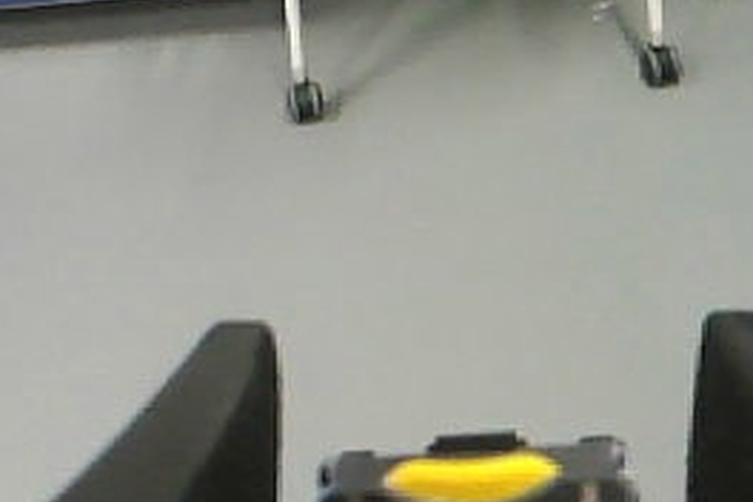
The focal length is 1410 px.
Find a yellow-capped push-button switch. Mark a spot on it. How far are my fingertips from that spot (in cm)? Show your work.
Where the fingertips would meet: at (494, 413), depth ≈ 12.0 cm
Yellow-capped push-button switch: at (432, 480), depth ≈ 10.9 cm
Forward = object depth - fingertip depth = 10.9 - 12.0 = -1.1 cm
Right of the fingertips ≈ -0.5 cm
Down from the fingertips ≈ 0.2 cm
Total distance = √(forward² + right² + down²) = √((-1.1)² + (-0.5)² + 0.2²) = 1.2 cm
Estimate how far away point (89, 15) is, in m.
2.23
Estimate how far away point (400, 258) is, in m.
1.68
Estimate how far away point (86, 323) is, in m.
1.64
